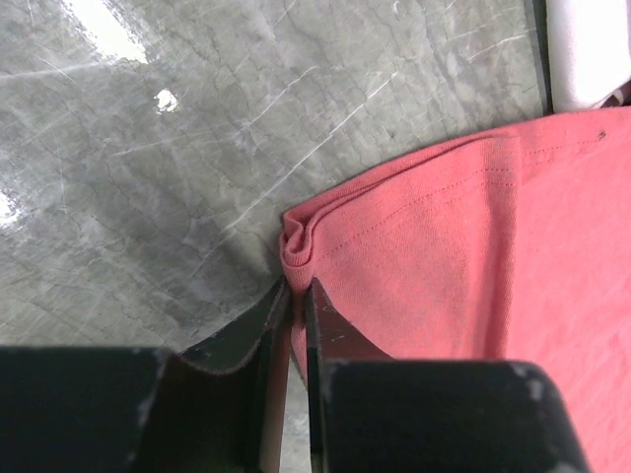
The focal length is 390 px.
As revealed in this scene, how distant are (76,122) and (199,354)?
77 millimetres

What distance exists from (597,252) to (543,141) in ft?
0.436

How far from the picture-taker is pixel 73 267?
0.383 feet

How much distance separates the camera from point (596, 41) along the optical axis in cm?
16.1

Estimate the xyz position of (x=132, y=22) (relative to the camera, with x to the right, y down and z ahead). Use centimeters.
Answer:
(-5.0, -6.0, 10.5)

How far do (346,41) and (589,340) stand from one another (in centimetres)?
29.2

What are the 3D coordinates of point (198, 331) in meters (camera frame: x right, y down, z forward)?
(-0.043, 0.034, 0.142)

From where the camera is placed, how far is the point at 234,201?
134mm

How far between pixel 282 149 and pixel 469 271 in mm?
117

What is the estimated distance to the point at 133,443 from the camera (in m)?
0.029

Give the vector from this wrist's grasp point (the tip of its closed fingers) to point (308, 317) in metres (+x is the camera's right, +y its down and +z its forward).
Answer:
(0.004, 0.003, -0.049)

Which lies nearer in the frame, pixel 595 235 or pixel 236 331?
pixel 236 331

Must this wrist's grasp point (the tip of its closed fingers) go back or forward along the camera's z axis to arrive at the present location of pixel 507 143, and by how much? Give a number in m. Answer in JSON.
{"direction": "forward", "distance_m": 0.020}

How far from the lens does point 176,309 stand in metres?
0.136

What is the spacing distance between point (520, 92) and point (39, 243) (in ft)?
0.668

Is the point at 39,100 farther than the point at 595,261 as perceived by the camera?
No

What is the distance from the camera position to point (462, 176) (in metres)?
0.172

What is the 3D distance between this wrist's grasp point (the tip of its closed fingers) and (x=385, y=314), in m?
0.053

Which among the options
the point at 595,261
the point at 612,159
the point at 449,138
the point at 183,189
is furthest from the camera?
the point at 595,261

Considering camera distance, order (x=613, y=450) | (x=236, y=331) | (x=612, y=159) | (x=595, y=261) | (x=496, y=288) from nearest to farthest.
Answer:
(x=236, y=331)
(x=496, y=288)
(x=612, y=159)
(x=595, y=261)
(x=613, y=450)

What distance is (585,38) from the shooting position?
0.161m

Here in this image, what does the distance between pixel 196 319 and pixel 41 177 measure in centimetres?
6.7

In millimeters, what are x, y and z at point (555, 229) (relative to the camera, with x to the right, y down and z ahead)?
(143, -6, 226)

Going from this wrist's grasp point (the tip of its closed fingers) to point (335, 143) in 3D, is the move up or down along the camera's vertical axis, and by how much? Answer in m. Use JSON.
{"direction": "up", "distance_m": 0.054}

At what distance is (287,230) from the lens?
0.144 m

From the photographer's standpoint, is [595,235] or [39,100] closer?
[39,100]

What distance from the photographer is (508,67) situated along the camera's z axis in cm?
17.3
